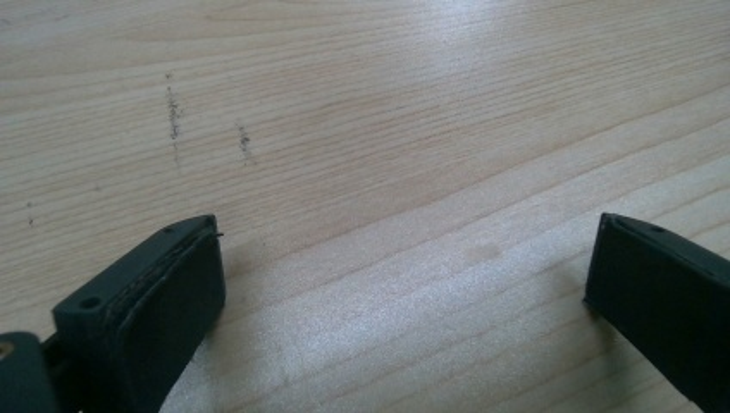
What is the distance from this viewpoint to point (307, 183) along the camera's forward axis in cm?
11.1

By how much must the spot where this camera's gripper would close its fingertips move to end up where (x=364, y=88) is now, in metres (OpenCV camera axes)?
(-0.010, -0.048, 0.014)

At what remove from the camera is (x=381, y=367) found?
8.9cm

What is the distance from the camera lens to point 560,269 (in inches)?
3.88

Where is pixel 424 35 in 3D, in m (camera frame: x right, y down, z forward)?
(0.022, -0.064, 0.138)

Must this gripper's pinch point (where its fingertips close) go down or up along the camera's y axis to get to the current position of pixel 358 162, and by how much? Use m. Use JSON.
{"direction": "up", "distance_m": 0.021}

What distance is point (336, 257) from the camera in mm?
101

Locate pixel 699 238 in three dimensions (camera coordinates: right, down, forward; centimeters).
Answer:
(9.2, 0.9, 10.2)

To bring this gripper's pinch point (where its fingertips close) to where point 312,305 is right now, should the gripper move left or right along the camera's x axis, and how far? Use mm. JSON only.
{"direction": "left", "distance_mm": 23}

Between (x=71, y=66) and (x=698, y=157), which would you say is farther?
(x=71, y=66)

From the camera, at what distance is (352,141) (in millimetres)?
118

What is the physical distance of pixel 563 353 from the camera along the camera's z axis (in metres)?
0.089

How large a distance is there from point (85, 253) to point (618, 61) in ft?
0.596

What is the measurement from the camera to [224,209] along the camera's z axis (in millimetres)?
108

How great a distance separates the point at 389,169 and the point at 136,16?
12.2 cm

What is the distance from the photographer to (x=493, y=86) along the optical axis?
0.415ft

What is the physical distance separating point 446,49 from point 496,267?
0.082m

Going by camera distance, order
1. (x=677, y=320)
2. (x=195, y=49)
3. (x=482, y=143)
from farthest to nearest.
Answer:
(x=195, y=49) > (x=482, y=143) > (x=677, y=320)

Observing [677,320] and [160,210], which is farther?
[160,210]

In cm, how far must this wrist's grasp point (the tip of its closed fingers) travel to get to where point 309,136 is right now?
4.1

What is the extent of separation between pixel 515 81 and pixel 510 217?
0.052m

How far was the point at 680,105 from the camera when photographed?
0.122 m

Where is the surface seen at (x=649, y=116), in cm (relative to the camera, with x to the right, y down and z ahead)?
(9.2, -2.9, 12.0)

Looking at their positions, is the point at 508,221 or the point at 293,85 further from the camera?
the point at 293,85

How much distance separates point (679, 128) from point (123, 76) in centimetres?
18.8

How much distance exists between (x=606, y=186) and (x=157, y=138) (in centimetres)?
13.9

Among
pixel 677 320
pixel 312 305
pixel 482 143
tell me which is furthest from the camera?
pixel 482 143
